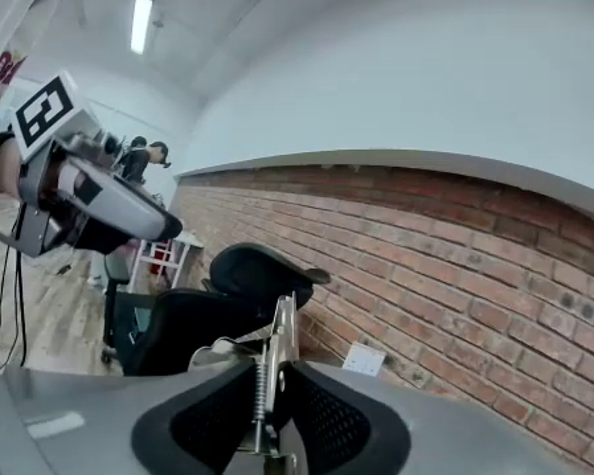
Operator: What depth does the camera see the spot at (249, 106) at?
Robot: about 1.505 metres
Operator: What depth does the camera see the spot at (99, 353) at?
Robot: about 0.718 metres
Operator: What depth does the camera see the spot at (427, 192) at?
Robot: about 0.591 metres
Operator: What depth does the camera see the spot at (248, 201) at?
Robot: about 1.302 metres
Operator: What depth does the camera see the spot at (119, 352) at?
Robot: about 0.535 metres
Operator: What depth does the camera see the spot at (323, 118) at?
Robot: about 0.824 metres
